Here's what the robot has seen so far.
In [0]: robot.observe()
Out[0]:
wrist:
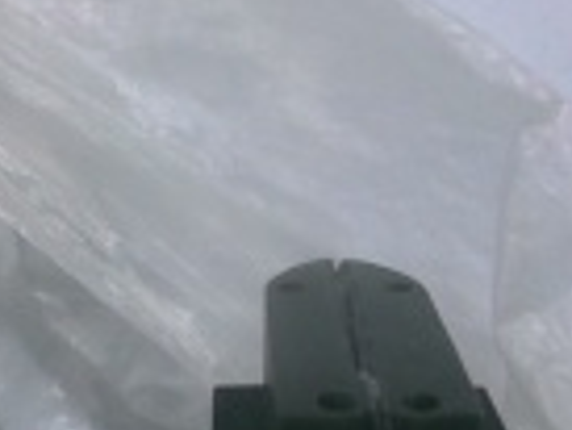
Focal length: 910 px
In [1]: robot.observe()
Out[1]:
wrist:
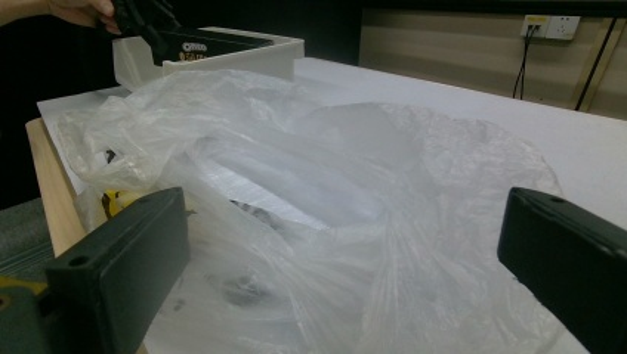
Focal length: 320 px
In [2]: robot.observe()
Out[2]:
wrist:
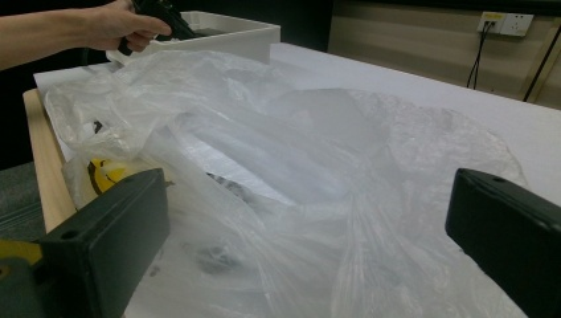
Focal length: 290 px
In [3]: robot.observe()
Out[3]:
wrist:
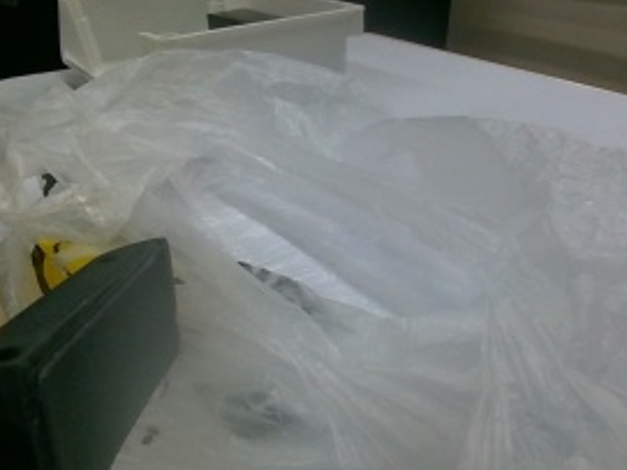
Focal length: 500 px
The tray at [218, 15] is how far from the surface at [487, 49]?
1.365 m
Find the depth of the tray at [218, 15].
0.556 m
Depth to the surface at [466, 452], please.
0.170 m
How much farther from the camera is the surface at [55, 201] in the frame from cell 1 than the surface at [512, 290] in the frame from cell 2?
0.242 m
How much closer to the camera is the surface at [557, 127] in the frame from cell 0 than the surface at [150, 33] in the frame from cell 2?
0.300 m
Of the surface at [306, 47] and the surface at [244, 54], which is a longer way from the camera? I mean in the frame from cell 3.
the surface at [306, 47]
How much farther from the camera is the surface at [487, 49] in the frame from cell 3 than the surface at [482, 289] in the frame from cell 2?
1.490 m
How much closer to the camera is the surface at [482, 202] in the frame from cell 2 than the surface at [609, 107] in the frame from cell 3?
0.345 m
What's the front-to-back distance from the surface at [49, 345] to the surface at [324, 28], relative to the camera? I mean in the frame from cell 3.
0.372 m
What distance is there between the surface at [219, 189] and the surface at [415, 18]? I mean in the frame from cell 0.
0.046 m
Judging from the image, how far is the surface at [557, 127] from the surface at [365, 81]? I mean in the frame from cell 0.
0.035 m
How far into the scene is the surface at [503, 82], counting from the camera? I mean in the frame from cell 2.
1.271 m
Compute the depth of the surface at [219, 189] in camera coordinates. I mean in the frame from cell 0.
0.159 m
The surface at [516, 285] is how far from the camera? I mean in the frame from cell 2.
0.067 m
